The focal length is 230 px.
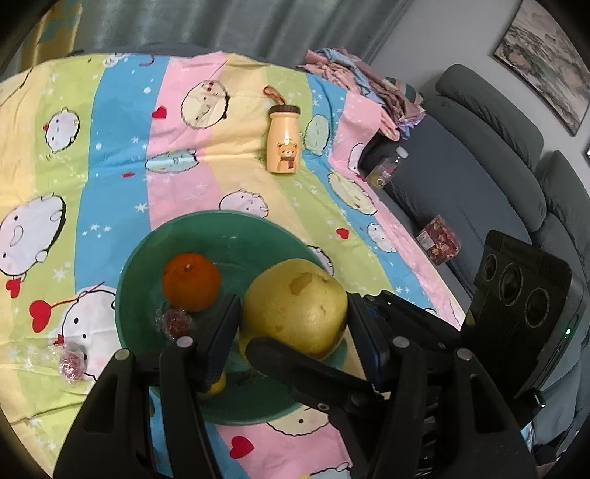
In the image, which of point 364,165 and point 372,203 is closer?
point 372,203

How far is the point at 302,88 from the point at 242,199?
0.317m

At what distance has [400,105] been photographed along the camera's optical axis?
54.3 centimetres

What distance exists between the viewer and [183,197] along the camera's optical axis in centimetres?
31.1

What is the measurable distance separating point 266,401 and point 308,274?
5.19 inches

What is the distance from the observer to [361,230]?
1.519 feet

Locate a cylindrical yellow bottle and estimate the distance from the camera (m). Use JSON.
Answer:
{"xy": [282, 140], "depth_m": 0.404}

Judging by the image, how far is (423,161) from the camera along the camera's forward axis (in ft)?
2.021

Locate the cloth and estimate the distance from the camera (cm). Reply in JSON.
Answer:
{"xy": [121, 122], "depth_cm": 25.2}

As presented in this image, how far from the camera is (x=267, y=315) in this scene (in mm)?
95

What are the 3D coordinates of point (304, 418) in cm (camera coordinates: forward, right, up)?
(18.9, 0.9, -19.2)

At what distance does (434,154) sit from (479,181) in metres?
0.195

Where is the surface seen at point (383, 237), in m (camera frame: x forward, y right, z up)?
(0.494, 0.201, 0.007)

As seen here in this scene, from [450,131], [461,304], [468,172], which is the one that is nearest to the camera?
[461,304]

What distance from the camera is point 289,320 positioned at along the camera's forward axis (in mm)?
93

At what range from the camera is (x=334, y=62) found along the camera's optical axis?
507 mm

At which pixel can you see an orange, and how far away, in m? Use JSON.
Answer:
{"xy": [192, 281], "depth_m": 0.199}

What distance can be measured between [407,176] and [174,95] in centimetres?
66.0

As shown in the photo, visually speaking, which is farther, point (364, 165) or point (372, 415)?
point (364, 165)

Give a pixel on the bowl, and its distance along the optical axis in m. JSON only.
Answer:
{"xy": [236, 235], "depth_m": 0.249}

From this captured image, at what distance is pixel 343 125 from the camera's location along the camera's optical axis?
21.70 inches
